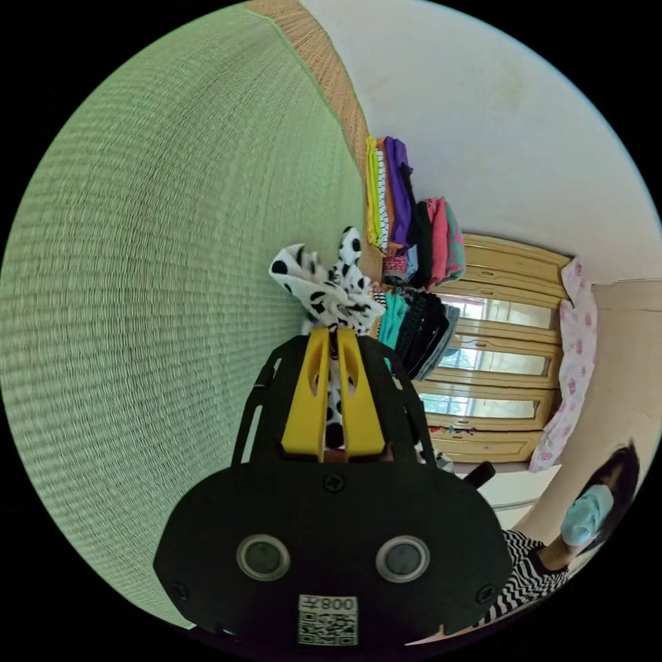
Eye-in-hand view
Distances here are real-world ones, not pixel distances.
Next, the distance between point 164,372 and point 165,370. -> 0.1 cm.
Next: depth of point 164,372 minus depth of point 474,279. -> -95.7 cm.
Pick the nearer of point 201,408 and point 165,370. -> Point 165,370.
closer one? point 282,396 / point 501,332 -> Point 282,396.
